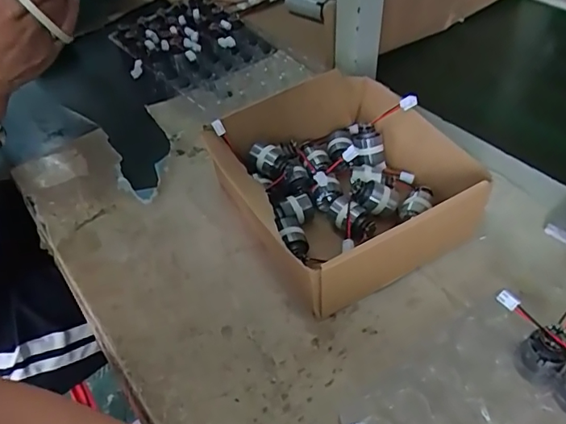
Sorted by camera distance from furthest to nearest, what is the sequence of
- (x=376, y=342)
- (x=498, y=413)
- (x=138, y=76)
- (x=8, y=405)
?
(x=138, y=76), (x=376, y=342), (x=498, y=413), (x=8, y=405)

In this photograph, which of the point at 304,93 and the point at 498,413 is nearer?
the point at 498,413

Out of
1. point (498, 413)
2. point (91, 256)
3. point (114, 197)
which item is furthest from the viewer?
point (114, 197)

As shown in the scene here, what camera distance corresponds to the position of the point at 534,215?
0.475 m

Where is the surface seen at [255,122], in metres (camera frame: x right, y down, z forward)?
(-0.030, -0.095, 0.530)

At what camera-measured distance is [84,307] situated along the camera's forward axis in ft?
1.430

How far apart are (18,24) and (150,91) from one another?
0.243 m

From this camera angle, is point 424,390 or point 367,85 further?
point 367,85

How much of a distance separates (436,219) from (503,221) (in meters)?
0.114

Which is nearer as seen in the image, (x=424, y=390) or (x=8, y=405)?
(x=8, y=405)

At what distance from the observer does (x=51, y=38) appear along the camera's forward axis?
17.43 inches

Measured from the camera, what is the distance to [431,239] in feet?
1.368

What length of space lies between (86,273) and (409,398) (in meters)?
0.302

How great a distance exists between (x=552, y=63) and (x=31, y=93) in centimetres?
83.7

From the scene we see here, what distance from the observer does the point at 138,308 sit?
0.430m

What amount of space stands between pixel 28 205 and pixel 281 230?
283 mm

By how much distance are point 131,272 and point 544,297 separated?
1.191 ft

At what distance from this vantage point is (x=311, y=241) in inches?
18.27

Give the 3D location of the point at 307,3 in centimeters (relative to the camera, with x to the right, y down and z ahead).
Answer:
(4.1, -34.5, 82.2)

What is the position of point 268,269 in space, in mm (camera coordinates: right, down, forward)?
(-13, 52, 451)

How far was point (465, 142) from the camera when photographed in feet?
1.866

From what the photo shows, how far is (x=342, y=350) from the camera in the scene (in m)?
0.393

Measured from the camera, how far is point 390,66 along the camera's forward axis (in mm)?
732
